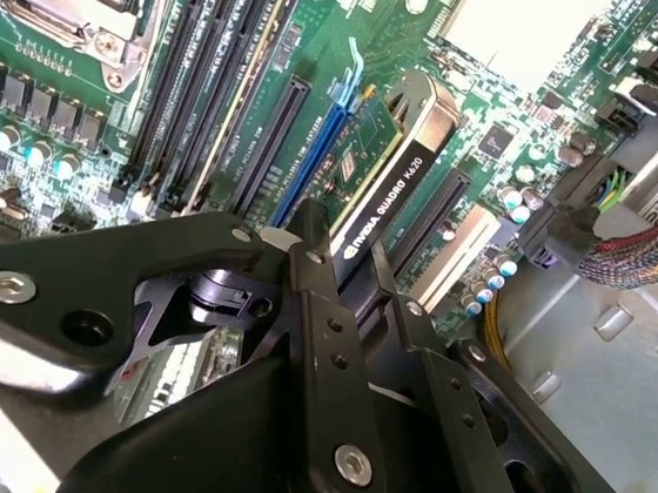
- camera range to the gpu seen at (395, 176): 13.1cm
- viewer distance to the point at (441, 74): 19.2cm
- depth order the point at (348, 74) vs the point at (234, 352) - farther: the point at (234, 352)
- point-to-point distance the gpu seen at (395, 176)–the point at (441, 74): 8.4cm
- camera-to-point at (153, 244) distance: 9.0cm
